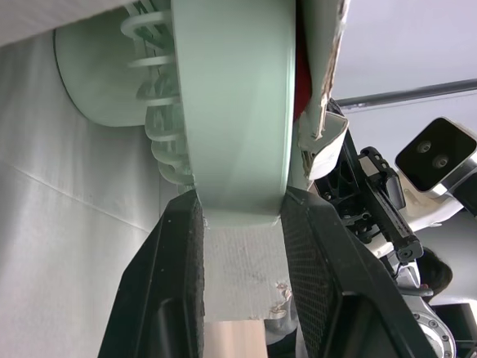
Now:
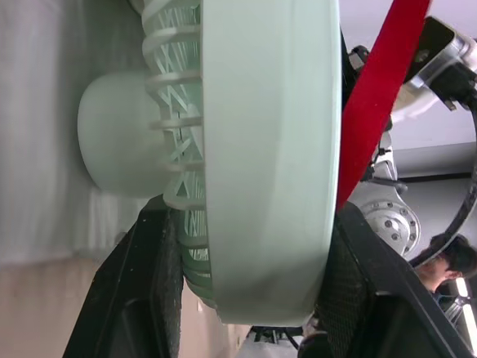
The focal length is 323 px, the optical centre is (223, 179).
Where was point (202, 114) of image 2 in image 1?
moved
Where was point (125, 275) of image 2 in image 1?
on the gripper
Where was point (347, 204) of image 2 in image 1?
on the gripper
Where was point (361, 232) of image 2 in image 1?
on the gripper
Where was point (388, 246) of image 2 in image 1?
on the gripper
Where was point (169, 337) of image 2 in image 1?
on the gripper
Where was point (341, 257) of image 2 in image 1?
on the gripper
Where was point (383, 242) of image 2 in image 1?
on the gripper
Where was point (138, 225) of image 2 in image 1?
on the gripper
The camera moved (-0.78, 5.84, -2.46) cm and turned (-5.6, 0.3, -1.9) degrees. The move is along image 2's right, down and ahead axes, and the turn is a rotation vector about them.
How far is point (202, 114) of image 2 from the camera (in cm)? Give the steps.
In image 1: it moved, so can't triangulate
Estimated depth ~ 6.0 cm
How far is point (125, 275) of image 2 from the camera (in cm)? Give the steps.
In image 1: it moves with the camera, so can't triangulate
Estimated depth ~ 6.1 cm
